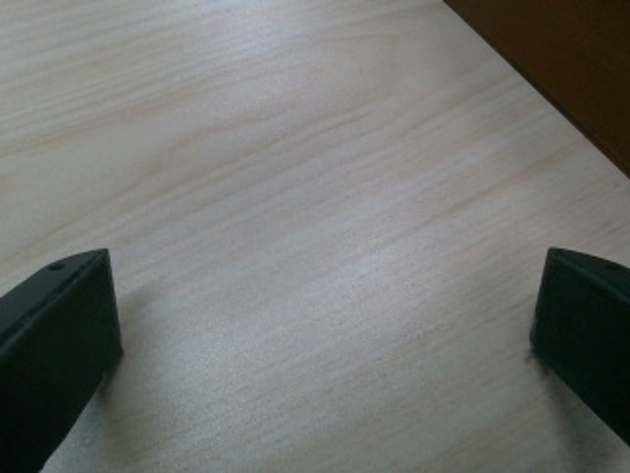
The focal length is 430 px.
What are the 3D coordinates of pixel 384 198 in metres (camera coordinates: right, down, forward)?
(0.019, -0.011, 0.119)

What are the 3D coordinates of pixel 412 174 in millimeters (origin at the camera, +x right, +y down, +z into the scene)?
(27, -18, 123)

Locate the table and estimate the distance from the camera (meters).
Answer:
(258, 148), 0.124 meters

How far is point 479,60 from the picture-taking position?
0.473 ft

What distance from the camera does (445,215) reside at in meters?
0.118

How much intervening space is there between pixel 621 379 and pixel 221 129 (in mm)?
109

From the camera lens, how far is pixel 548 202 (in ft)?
0.400

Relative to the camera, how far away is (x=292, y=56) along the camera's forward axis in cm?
14.1

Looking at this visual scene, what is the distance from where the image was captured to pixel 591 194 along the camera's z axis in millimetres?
124

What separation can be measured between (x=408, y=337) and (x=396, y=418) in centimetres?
1.8

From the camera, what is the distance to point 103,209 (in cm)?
11.3

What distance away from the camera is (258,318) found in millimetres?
103

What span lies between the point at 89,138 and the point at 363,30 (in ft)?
0.318

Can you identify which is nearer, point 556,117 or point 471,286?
point 471,286

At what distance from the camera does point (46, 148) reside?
0.120m

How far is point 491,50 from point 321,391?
0.122 meters

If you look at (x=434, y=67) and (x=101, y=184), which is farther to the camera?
(x=434, y=67)
